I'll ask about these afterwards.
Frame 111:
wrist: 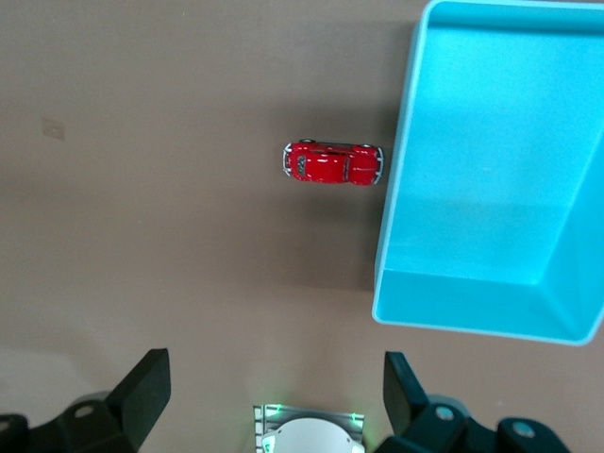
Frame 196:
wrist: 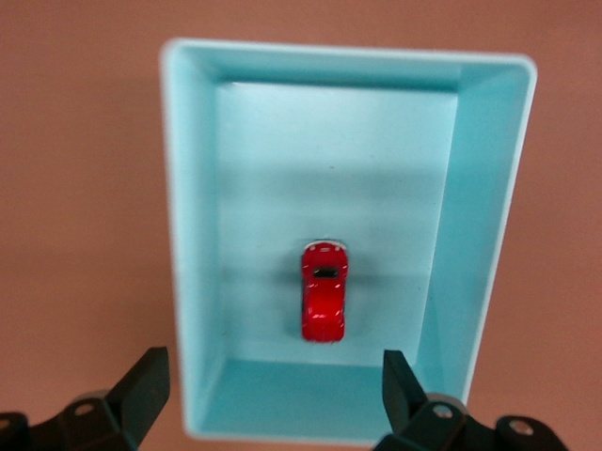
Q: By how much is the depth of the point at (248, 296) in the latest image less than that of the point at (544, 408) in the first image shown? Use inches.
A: 7.7 inches
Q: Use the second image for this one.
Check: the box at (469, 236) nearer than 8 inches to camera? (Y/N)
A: N
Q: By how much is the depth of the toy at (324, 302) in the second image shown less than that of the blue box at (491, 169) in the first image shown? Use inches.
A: 3.5 inches
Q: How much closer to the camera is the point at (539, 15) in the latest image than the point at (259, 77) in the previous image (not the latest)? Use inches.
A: 4.0 inches
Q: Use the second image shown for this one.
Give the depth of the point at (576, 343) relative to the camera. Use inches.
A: 15.8 inches
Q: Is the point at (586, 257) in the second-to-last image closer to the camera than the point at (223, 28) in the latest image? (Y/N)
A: N
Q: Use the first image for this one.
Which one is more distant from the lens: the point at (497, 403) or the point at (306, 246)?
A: the point at (497, 403)
